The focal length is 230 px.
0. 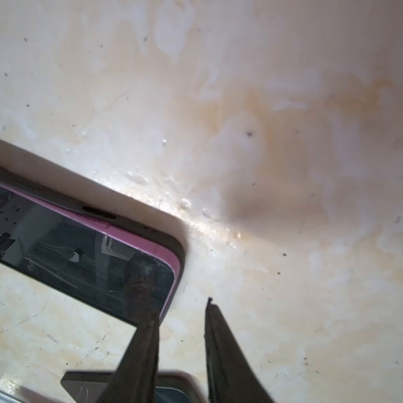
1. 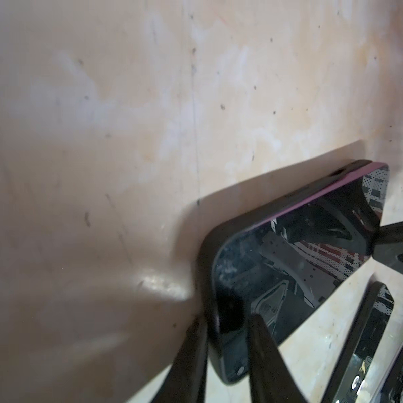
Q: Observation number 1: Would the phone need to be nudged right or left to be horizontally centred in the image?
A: Left
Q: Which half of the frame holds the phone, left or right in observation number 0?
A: Left
